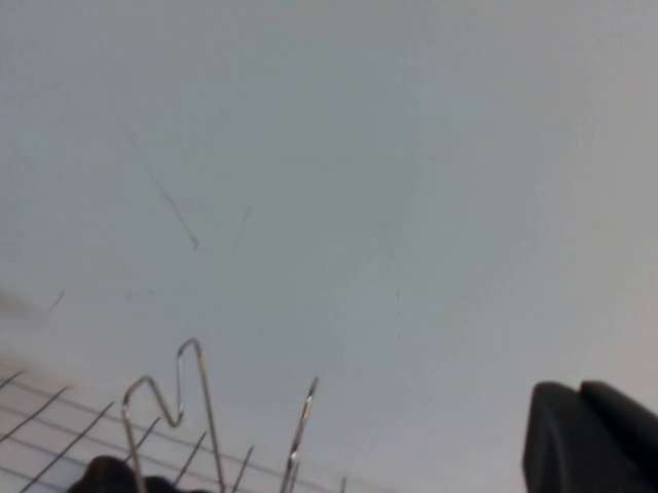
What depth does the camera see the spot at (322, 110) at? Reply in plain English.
Roughly 57.1 centimeters from the viewpoint.
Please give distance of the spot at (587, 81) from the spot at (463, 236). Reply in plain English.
roughly 17.1 centimeters
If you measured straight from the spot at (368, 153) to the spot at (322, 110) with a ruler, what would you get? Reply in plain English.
5.8 centimeters or so.
